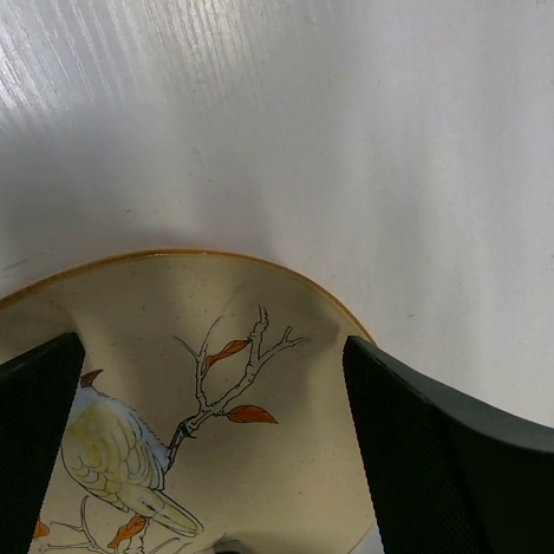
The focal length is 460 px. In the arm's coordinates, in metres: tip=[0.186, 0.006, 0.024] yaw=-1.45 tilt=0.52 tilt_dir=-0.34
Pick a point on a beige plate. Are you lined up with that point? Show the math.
Beige plate: pixel (214, 347)
Going straight down, the gripper lands at: (203, 327)
Offset right in the picture ≈ 0.004 m
Offset up in the picture ≈ -0.010 m
Picture right, in the arm's axes = (cos(yaw), sin(yaw)) = (cos(-1.45), sin(-1.45)) = (0.121, -0.993)
Picture up, in the arm's axes = (-sin(yaw), cos(yaw)) = (0.993, 0.121)
Move = offset right × picture right + offset up × picture up = 0.004 × (0.121, -0.993) + (-0.010) × (0.993, 0.121) = (-0.009, -0.005) m
Goal = tip + move = (0.186, 0.006) + (-0.009, -0.005) = (0.177, 0.001) m
Length of the move = √((-0.009)² + (-0.005)²) = 0.010 m
Lined up (within 0.02 m)? 0.010 < 0.02, so yes
